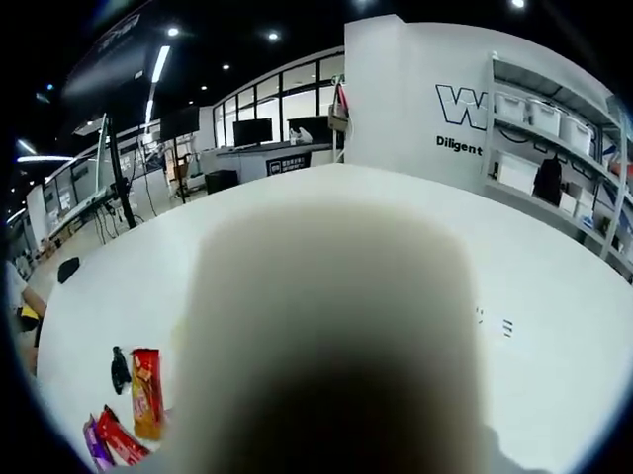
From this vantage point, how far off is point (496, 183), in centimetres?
About 115.5 cm

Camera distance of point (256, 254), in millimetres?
About 267 mm

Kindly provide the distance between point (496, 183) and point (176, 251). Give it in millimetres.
About 1856 mm

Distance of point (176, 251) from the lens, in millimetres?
About 274 mm

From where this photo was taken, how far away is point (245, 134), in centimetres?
About 211.2 cm

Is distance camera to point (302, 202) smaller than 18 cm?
No

